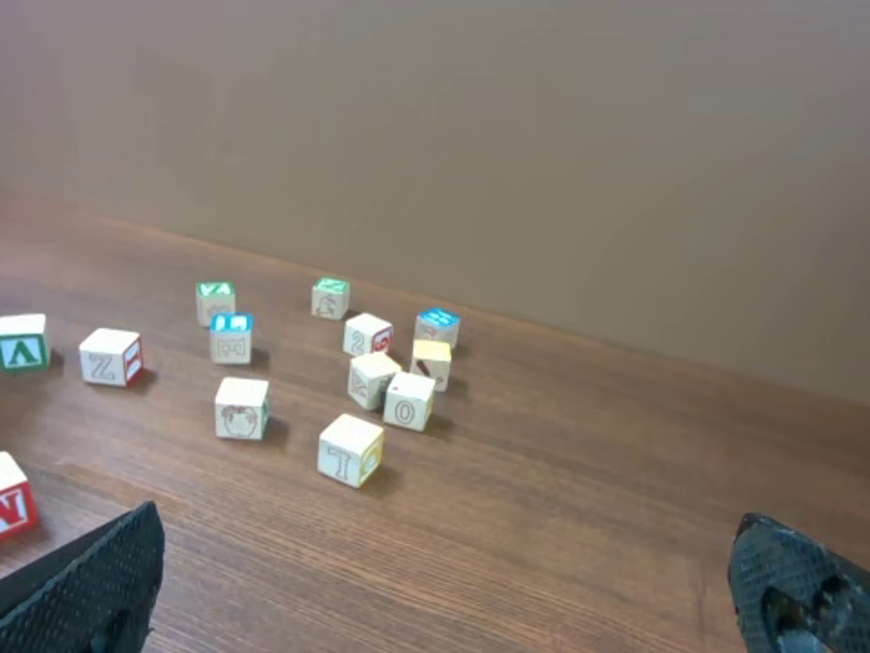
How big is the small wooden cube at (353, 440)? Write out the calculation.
Physical span ≈ 4.0 cm
Endpoints: (338, 480), (362, 419)
Span in pixels = √((362 − 338)² + (480 − 419)²) = 66 px
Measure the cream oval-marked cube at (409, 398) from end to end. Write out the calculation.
Physical span ≈ 3.8 cm
Endpoints: (402, 427), (415, 376)
Span in pixels = √((415 − 402)² + (427 − 376)²) = 53 px
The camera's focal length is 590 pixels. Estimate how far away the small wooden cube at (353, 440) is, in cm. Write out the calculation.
Distance from the camera = focal length × physical span ÷ span in pixels = 590 × 4.0 ÷ 66 = 35.8 cm
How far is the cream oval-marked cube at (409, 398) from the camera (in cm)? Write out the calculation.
Distance from the camera = focal length × physical span ÷ span in pixels = 590 × 3.8 ÷ 53 = 42.3 cm
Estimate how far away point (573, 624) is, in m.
0.299
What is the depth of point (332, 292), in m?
0.561
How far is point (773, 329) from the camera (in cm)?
57.0
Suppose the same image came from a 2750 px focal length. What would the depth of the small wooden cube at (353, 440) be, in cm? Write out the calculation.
Distance from the camera = focal length × physical span ÷ span in pixels = 2750 × 4.0 ÷ 66 = 166.7 cm
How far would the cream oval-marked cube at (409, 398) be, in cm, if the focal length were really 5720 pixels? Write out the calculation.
Distance from the camera = focal length × physical span ÷ span in pixels = 5720 × 3.8 ÷ 53 = 410.1 cm
